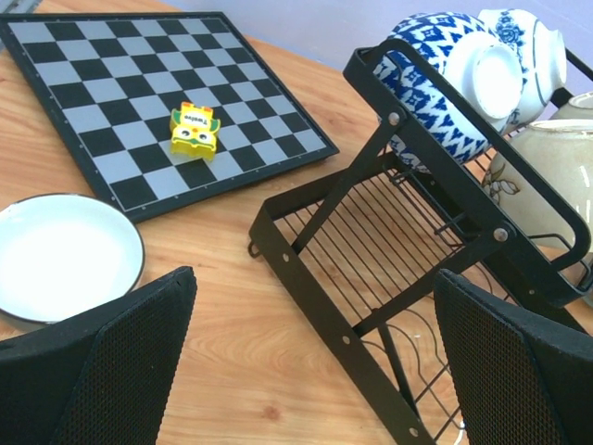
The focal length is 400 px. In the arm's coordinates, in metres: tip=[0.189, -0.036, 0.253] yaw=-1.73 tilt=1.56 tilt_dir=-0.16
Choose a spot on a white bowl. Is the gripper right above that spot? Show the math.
White bowl: at (55, 255)
Spot straight below the gripper: (195, 422)
Error right in the picture ≈ -0.142 m
Error up in the picture ≈ 0.104 m
Picture right, in the arm's axes = (cos(yaw), sin(yaw)) = (cos(-1.73), sin(-1.73)) = (-0.159, -0.987)
Picture up, in the arm's axes = (-sin(yaw), cos(yaw)) = (0.987, -0.159)
Move = error right · picture right + error up · picture up = -0.142 · (-0.159, -0.987) + 0.104 · (0.987, -0.159) = (0.125, 0.124) m
New position = tip + move = (0.189, -0.036) + (0.125, 0.124) = (0.314, 0.088) m
Length of the move = √(0.125² + 0.124²) = 0.176 m
Lined up (within 0.02 m)? 0.176 ≥ 0.02, so no
